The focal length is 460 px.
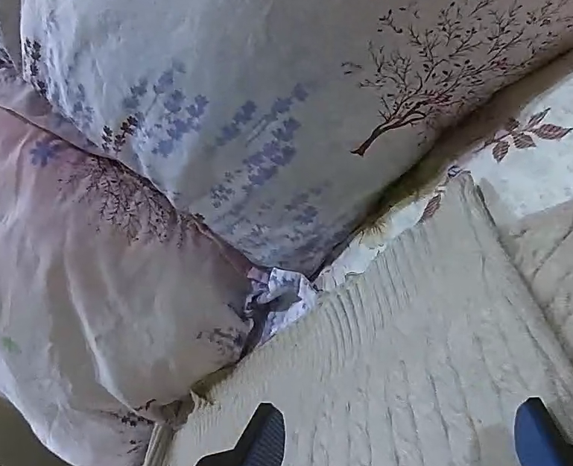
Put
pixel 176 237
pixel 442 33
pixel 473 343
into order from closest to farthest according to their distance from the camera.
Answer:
pixel 473 343 → pixel 442 33 → pixel 176 237

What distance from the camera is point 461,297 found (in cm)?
17.6

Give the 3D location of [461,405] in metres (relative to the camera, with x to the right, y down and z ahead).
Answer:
(0.061, 0.062, 0.148)

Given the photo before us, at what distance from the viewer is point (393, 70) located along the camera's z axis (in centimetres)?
22.0

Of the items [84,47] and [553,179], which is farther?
[84,47]

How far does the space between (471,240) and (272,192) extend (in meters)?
0.139

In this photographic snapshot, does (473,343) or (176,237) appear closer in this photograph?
(473,343)

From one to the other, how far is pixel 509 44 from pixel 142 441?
55.2cm

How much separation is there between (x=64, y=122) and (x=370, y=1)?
0.246m

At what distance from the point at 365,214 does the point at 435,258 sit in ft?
0.317

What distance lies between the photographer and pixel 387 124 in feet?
0.800

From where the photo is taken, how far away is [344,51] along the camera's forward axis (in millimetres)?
215

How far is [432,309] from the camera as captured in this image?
0.620ft

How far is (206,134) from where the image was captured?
0.883ft

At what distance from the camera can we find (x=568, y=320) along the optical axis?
0.127 metres

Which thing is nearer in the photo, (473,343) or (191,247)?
(473,343)

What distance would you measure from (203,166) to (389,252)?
130 mm

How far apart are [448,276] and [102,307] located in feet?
0.956

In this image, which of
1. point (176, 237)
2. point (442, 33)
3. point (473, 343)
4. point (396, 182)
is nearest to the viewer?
point (473, 343)

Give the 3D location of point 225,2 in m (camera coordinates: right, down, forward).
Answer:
(-0.036, -0.113, 0.207)

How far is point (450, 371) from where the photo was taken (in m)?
0.161

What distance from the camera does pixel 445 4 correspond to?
0.191m

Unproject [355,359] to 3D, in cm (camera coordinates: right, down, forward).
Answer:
(3.4, 6.3, 22.5)
